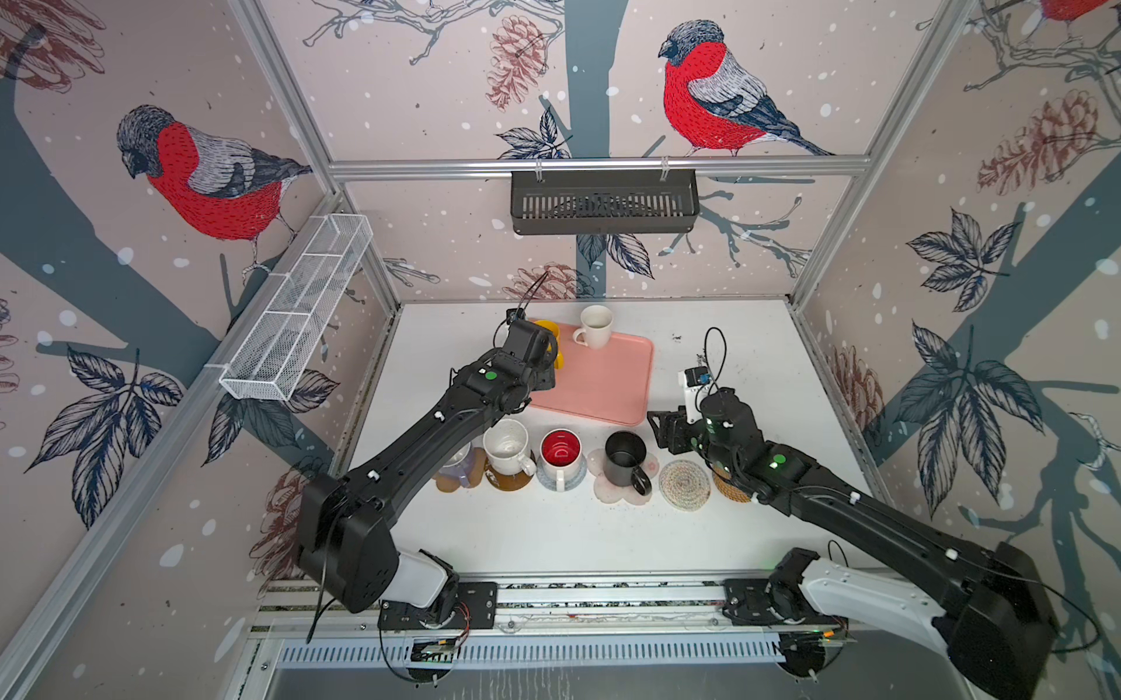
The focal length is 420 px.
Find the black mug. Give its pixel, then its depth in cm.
(625, 452), 91.4 cm
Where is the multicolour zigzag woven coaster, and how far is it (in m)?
(683, 485), 0.882 m
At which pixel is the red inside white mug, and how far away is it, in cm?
(561, 451), 91.1 cm
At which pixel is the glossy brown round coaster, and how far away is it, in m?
(502, 482), 0.885 m
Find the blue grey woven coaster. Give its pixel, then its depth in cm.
(548, 483), 88.5 cm
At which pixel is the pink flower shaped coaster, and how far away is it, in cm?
(609, 493), 87.6 cm
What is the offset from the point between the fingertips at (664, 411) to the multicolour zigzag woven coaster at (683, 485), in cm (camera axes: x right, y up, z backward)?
5.6, -16.5, -6.8
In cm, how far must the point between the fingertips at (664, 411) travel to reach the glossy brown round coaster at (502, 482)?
36.6
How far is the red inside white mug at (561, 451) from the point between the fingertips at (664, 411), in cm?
24.5
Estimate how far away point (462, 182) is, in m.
1.007
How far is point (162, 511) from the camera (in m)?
0.583
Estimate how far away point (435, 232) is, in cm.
109.8
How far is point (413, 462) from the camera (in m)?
0.468
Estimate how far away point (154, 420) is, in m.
0.577
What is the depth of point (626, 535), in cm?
83.9
